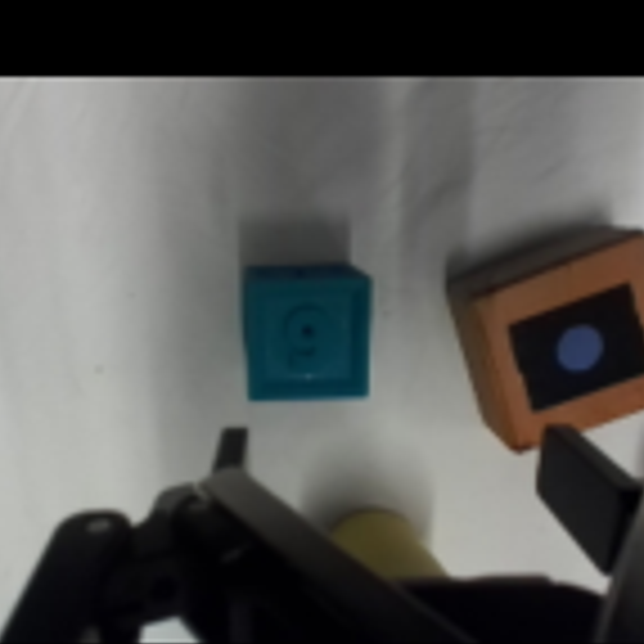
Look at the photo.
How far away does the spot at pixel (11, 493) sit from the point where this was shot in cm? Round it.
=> 29
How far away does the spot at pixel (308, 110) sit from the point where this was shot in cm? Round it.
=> 27
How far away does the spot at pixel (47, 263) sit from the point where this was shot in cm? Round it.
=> 27
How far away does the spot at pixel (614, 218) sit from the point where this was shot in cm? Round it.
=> 30
